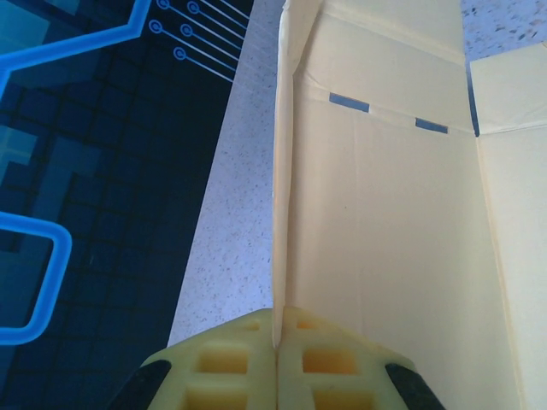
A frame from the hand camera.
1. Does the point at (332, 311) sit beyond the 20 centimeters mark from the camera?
no
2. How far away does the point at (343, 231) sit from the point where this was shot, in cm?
about 12.0 centimeters
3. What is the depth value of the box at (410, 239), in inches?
about 5.2 inches
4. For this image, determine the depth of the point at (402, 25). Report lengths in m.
about 0.146 meters
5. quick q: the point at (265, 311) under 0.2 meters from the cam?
yes
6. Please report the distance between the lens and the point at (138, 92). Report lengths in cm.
about 42.5 centimeters
